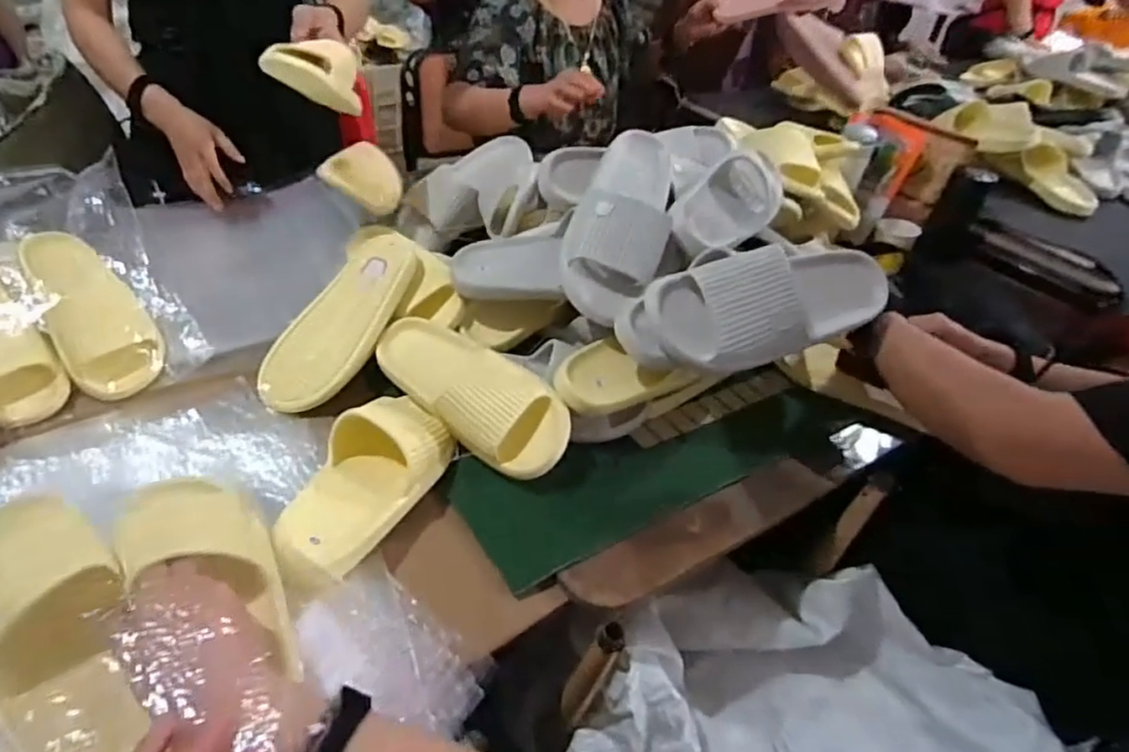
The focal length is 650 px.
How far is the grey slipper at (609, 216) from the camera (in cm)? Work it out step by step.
Edge pixels: (664, 145), (579, 313)
Real size across the view ≈ 22.6 cm
Size in the image = √((664 − 579)² + (313 − 145)²) = 188 px
Depth = focal length × real size / size in the image = 650 × 22.6 / 188 = 78.1 cm
